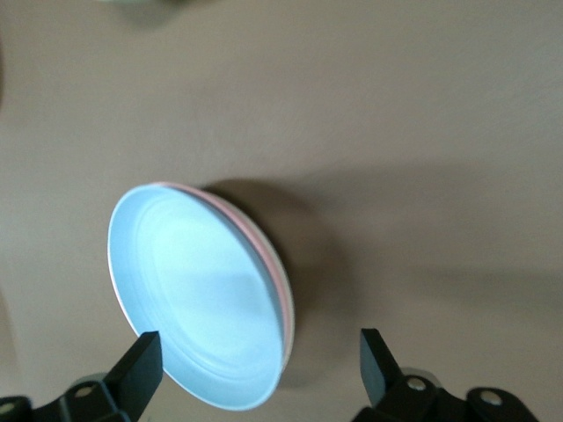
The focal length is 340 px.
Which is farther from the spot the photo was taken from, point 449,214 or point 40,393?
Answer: point 40,393
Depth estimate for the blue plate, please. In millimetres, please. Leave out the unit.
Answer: 300
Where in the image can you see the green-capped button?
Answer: no green-capped button visible
